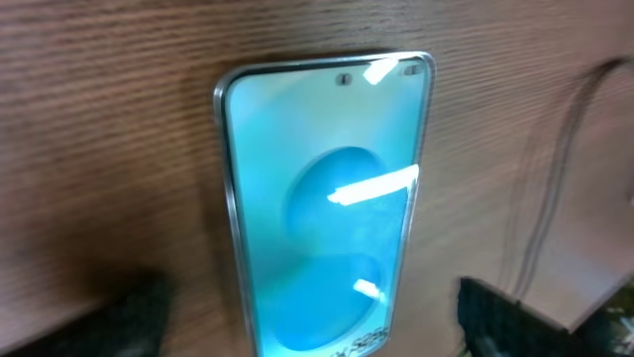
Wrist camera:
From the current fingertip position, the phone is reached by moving zero centimetres right, five centimetres up and two centimetres forward.
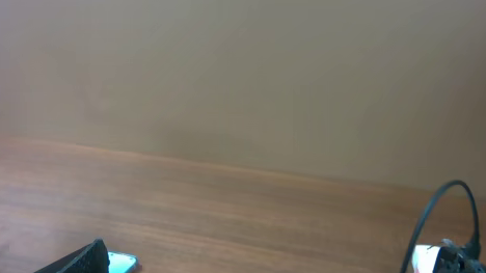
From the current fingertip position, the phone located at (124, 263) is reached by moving seventeen centimetres left, twenty-two centimetres down and twenty-two centimetres forward.
